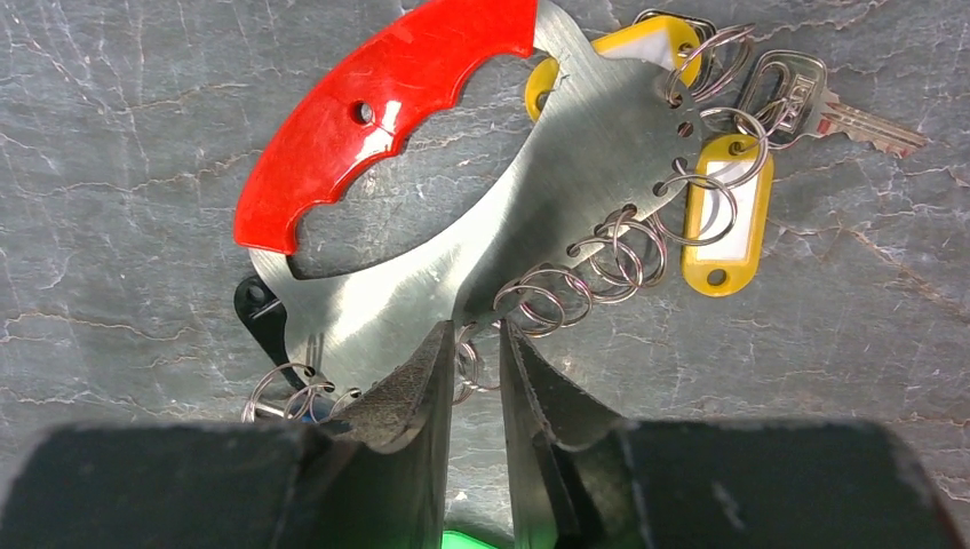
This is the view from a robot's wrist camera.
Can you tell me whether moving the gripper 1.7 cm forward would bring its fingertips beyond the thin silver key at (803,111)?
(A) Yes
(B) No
B
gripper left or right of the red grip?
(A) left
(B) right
B
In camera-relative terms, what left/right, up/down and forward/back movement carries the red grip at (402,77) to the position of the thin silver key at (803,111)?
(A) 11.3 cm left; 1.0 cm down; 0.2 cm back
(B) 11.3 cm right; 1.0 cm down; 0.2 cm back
B
